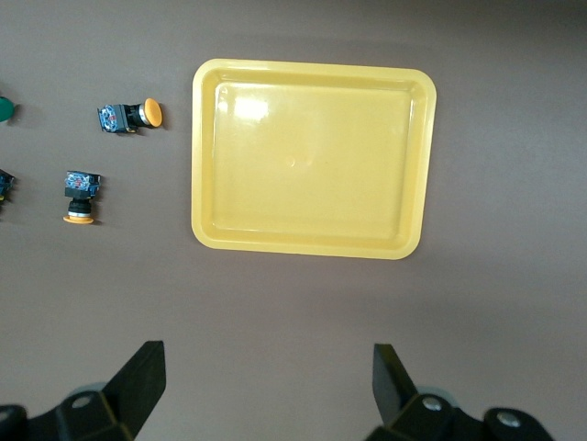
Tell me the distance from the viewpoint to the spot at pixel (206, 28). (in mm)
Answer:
499 mm
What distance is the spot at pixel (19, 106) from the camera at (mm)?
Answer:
522 mm
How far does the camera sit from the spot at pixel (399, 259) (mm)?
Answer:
545 mm
